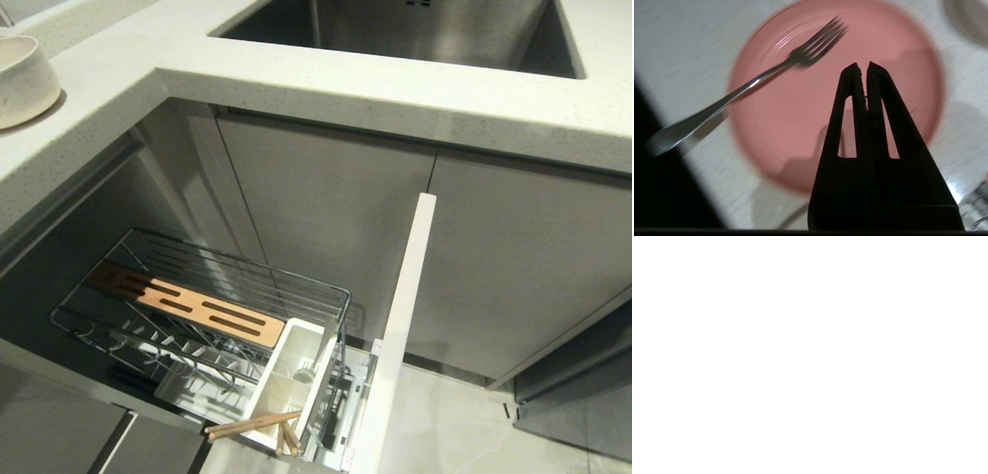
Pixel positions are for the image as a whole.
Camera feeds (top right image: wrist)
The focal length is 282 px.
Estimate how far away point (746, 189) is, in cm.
24.0
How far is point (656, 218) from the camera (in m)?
0.24
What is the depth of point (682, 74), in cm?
29.3
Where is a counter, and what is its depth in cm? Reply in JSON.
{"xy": [691, 32], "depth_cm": 31.3}
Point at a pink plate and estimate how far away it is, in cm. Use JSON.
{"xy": [803, 128], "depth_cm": 24.9}
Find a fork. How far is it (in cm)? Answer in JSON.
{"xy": [751, 82], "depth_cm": 26.9}
